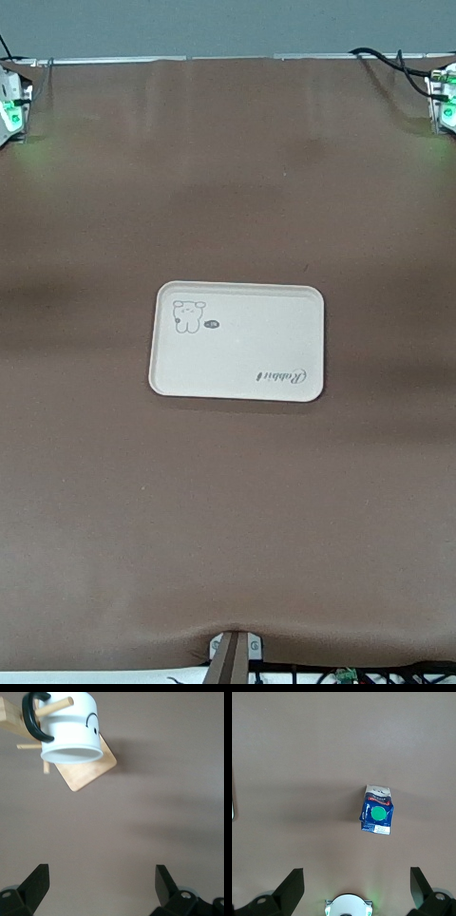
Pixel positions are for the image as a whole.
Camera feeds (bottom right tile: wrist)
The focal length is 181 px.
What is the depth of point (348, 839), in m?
0.648
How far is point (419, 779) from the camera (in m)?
0.591
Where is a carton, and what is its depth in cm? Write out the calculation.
Pixel: (377, 814)
Edge pixels: (362, 807), (392, 811)
Size in pixels = √((392 − 362)² + (811 − 807)²) = 30 px
Actual size ≈ 7.3 cm
Depth = focal length × actual size ÷ size in pixels = 181 × 7.3 ÷ 30 = 44.0 cm
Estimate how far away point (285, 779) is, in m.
0.590
